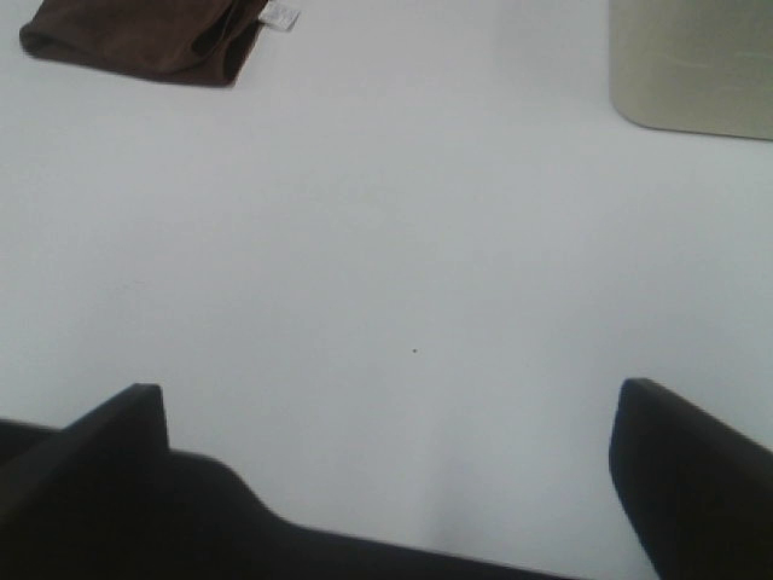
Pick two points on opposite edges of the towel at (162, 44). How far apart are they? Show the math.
Physical span ≈ 17.8 cm
Edge pixels: (21, 44), (254, 44)
Apparent span = 254 - 21 = 233 px
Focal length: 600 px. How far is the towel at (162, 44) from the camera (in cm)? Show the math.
Distance = focal length * physical span / apparent span = 600 * 17.8 / 233 = 45.8 cm
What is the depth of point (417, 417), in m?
0.342
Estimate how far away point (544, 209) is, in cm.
40.0
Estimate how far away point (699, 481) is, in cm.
9.2
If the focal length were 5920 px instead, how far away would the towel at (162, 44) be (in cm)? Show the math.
Distance = focal length * physical span / apparent span = 5920 * 17.8 / 233 = 452.3 cm
